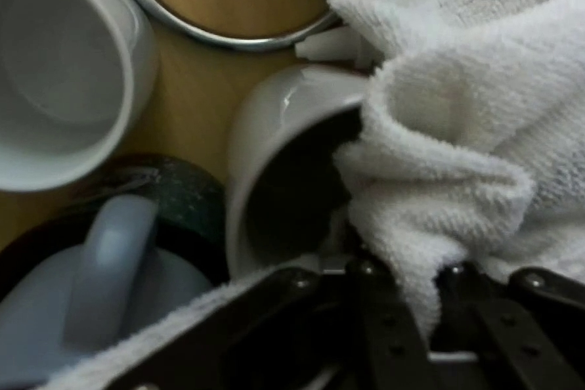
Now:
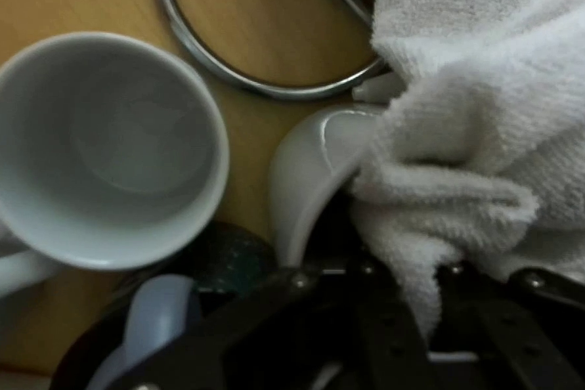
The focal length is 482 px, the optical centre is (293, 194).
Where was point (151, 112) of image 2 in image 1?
[88, 43]
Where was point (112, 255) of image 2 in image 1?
[14, 177]
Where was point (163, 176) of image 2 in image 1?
[96, 111]
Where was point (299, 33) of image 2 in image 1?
out of view
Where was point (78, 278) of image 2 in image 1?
[7, 203]
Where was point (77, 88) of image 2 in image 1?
[10, 9]
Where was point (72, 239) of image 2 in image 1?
out of view
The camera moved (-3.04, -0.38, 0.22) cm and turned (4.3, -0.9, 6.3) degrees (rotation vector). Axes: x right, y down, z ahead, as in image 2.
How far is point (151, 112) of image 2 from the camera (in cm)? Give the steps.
Match in image 1: (88, 43)
Lens distortion: small
With the camera's turn undone = (88, 43) rotated by (-4.3, 0.9, -6.3) degrees = (88, 105)
Shift in x = 88 - 151 = -63 px
Pixels from centre = 88 - 293 = -205 px
Depth = (focal length · move right - pixels from centre · move ahead) / shift = (482 · (-3.04) - (-205) · 0.22) / (-63) = (-1465.28 - (-45.1)) / (-63) = -1420.18 / (-63) = 22.5 cm
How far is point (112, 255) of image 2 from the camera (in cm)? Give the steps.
Match in image 1: (14, 177)
Lens distortion: small
With the camera's turn undone = (14, 177) rotated by (-4.3, 0.9, -6.3) degrees = (25, 243)
Shift in x = 25 - 112 = -87 px
Pixels from centre = 25 - 293 = -268 px
Depth = (focal length · move right - pixels from centre · move ahead) / shift = (482 · (-3.04) - (-268) · 0.22) / (-87) = (-1465.28 - (-58.96)) / (-87) = -1406.32 / (-87) = 16.2 cm
